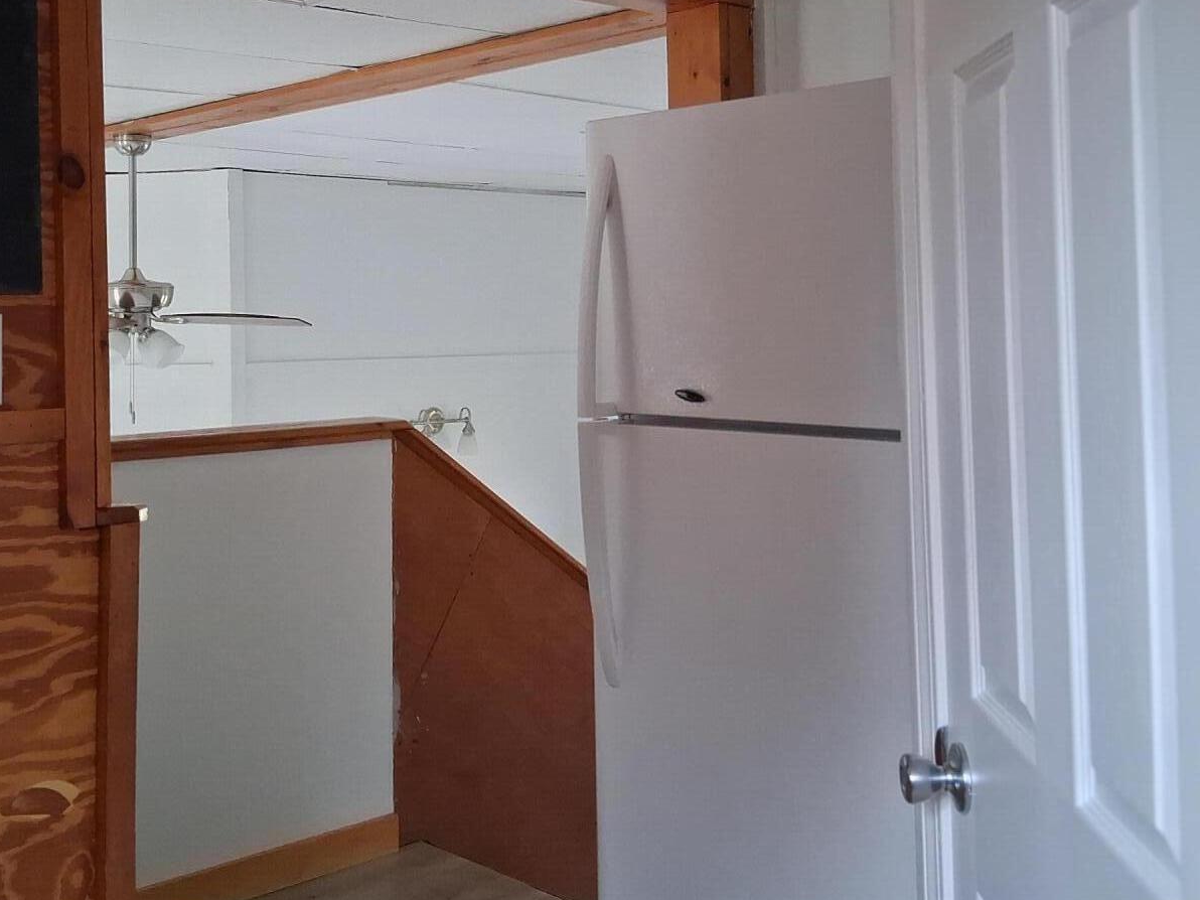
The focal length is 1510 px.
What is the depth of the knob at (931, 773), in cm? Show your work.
Edge pixels: (938, 727), (963, 812)
Actual span ≈ 8.6 cm
Span in the image = sqrt((963 - 938)^2 + (812 - 727)^2) = 89 px
Depth = focal length * actual span / span in the image = 1510 * 8.6 / 89 = 145.9 cm
